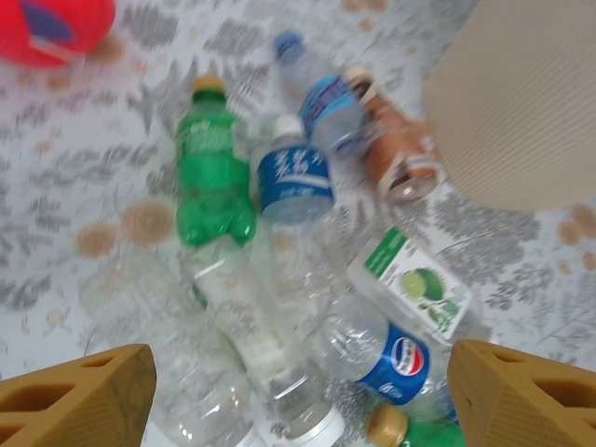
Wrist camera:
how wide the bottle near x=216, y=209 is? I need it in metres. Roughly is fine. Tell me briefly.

The width of the bottle near x=216, y=209 is 0.05 metres.

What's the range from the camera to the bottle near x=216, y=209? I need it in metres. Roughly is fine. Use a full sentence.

Looking through the camera, the bottle near x=216, y=209 is about 0.28 metres away.

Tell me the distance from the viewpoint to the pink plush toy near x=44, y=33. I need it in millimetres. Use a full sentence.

The camera is separated from the pink plush toy near x=44, y=33 by 281 millimetres.

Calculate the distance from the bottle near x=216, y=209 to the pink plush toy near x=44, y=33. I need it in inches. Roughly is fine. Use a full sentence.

The vector from the bottle near x=216, y=209 to the pink plush toy near x=44, y=33 has a length of 8 inches.

